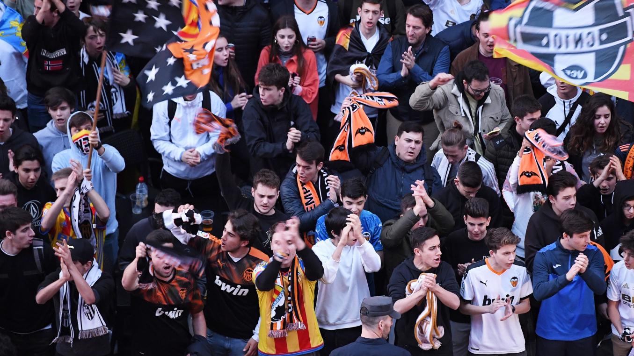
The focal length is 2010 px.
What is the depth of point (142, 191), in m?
20.73
